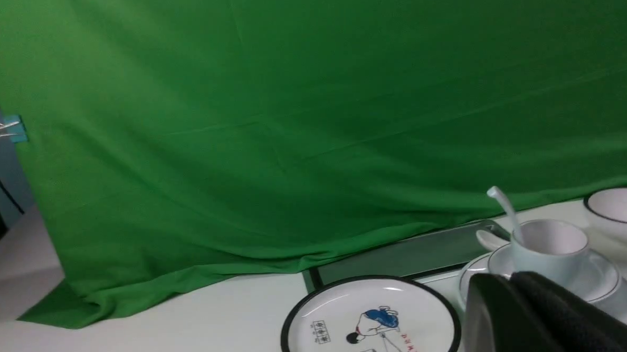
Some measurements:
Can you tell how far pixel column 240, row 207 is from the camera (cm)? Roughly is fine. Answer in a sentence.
Looking through the camera, pixel column 240, row 207 is about 66 centimetres away.
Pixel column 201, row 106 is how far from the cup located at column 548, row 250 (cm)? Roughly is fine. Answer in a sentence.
Measured in 3D, the distance from the cup located at column 548, row 250 to pixel column 201, row 106 is 44 centimetres.
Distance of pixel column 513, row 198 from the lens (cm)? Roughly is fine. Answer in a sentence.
The range from the camera to pixel column 513, row 198 is 72 centimetres.
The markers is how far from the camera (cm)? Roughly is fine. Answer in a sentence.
The camera can't see the markers from here.
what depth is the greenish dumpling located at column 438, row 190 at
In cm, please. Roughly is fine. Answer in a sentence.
This photo doesn't show any greenish dumpling.
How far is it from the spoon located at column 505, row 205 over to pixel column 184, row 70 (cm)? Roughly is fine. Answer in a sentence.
Measured in 3D, the distance from the spoon located at column 505, row 205 to pixel column 184, row 70 is 40 centimetres.
